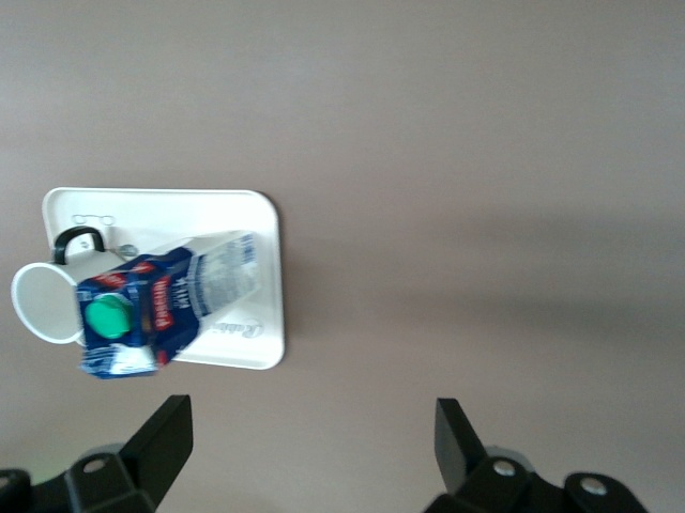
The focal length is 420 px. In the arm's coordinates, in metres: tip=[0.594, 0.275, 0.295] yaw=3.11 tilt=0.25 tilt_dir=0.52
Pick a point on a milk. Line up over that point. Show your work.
Milk: pixel (162, 299)
Spot straight below the gripper: (391, 246)
Gap right in the image: about -0.169 m
Gap up in the image: about -0.014 m
Image right, in the arm's axes = (cos(yaw), sin(yaw)) = (cos(3.11), sin(3.11)) = (-1.000, 0.032)
Image up, in the arm's axes = (-sin(yaw), cos(yaw)) = (-0.032, -1.000)
Move = gap right * image right + gap up * image up = -0.169 * (-1.000, 0.032) + (-0.014) * (-0.032, -1.000) = (0.169, 0.009) m
Target = tip + move = (0.594, 0.275) + (0.169, 0.009) = (0.763, 0.284) m
Length of the move = sqrt(0.169^2 + 0.009^2) = 0.169 m
Lined up to begin with (within 0.02 m)? 0.169 >= 0.02, so no
